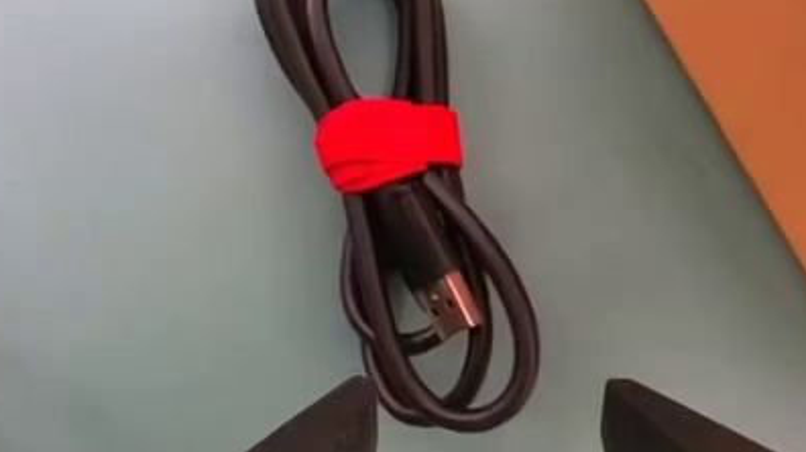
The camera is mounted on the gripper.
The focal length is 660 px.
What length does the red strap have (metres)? approximately 0.031 meters
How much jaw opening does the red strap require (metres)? approximately 0.018 meters
